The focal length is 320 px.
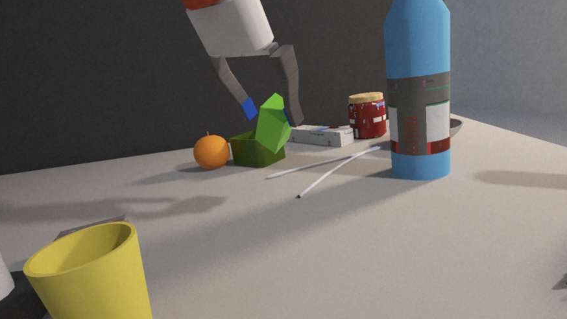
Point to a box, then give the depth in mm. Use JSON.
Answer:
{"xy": [322, 135], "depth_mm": 768}

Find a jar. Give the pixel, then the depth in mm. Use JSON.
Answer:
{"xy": [367, 115], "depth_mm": 744}

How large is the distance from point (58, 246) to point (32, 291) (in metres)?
0.11

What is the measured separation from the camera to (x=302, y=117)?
0.37m

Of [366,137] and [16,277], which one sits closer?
[16,277]

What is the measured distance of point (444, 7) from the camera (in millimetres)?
423

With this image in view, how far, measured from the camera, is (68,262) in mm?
233

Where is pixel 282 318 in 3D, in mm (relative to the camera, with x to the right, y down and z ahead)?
(-1, 130, 256)

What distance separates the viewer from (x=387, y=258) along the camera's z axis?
12.24 inches

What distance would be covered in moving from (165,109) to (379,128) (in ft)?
2.12

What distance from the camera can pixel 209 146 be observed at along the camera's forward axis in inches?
26.79

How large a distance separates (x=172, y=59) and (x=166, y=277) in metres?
0.77

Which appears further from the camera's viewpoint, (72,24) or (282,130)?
(72,24)

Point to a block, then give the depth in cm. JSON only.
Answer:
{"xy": [272, 124], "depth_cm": 37.7}

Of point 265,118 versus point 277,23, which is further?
point 277,23

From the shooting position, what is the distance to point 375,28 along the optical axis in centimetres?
90.3

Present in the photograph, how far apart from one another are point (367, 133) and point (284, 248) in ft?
1.56

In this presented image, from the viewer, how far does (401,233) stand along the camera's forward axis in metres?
0.35

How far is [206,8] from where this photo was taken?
0.988ft

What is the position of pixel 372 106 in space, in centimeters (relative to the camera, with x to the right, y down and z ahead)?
(20.8, -12.5, 73.7)
